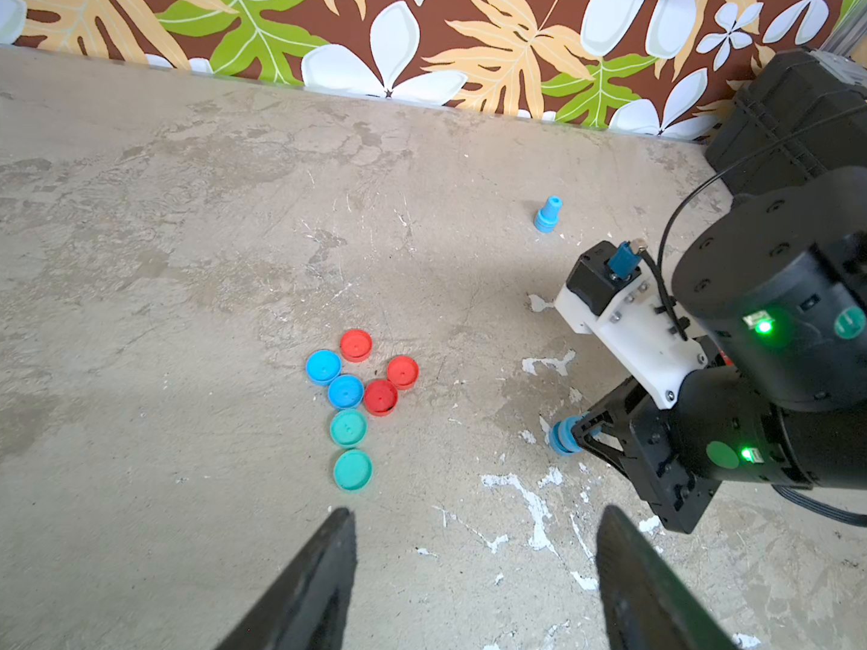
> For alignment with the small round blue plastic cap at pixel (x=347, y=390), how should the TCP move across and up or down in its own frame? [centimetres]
10.4 centimetres left; 11.4 centimetres down.
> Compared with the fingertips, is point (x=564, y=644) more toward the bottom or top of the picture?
Bottom.
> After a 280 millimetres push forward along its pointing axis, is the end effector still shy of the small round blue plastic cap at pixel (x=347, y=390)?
No
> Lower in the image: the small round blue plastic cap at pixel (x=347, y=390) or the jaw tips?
The jaw tips.
